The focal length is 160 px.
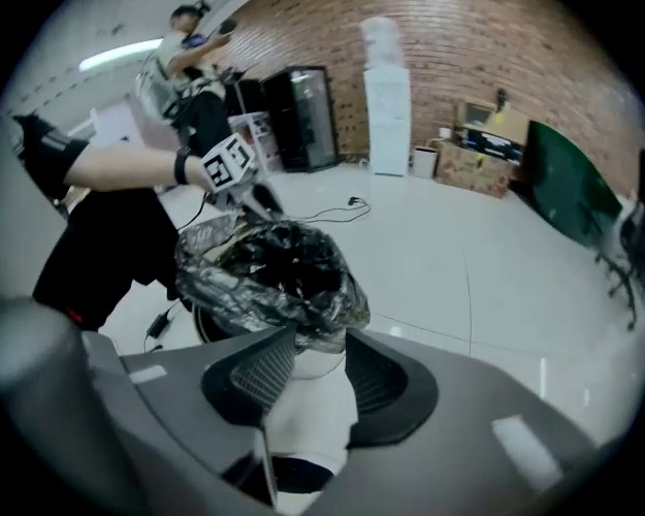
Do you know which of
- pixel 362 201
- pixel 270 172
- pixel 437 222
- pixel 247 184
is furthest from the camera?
pixel 270 172

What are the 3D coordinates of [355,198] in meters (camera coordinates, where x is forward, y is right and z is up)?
(0.877, 0.196, 0.352)

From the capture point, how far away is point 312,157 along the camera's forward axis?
1421mm

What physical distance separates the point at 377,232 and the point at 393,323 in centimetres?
42.4

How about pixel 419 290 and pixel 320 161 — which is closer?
pixel 419 290

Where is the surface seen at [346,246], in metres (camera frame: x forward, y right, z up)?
(0.672, 0.104, 0.052)

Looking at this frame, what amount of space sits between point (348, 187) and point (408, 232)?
635 mm

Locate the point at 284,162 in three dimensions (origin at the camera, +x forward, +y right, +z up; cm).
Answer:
(158.4, -43.8, 109.2)

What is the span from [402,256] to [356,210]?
0.406 meters

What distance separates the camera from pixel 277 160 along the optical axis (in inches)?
69.16

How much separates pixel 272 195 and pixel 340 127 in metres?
1.642

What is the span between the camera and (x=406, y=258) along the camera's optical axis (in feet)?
1.881

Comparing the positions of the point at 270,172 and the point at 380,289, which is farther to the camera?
the point at 270,172

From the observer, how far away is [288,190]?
1238 mm

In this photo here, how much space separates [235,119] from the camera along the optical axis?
3.914 ft

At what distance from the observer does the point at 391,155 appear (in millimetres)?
1042

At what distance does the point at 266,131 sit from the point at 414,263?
2.057m

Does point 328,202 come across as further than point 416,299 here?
Yes

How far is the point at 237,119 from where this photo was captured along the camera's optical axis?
119.5 centimetres

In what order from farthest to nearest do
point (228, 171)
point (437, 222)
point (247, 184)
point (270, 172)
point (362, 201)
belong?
point (270, 172)
point (362, 201)
point (437, 222)
point (247, 184)
point (228, 171)

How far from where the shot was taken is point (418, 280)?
50.1 centimetres

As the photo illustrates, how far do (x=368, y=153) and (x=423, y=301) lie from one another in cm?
162.2

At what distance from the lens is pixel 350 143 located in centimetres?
146.1
